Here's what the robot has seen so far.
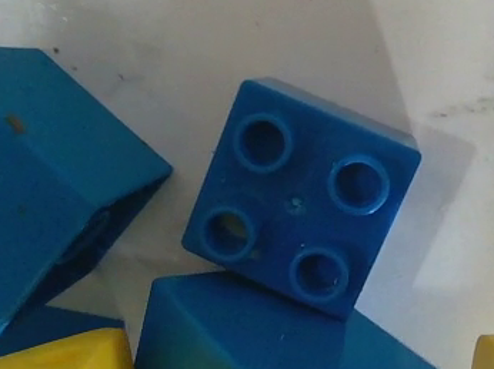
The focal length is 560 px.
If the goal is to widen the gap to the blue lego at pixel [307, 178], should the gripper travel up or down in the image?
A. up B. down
B.
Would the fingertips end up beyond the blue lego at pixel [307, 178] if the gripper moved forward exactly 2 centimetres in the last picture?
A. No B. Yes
B.
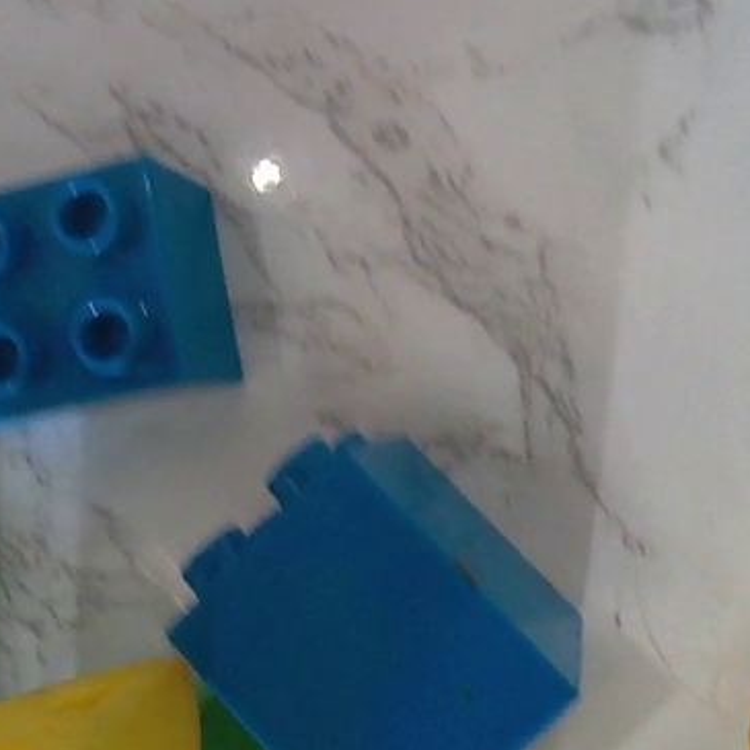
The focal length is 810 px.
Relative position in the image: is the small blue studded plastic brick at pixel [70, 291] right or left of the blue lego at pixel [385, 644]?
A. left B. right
A.
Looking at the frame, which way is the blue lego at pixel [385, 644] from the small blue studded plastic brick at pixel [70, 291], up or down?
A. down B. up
A.
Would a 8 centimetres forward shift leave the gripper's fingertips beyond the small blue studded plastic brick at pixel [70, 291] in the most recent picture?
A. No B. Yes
B.
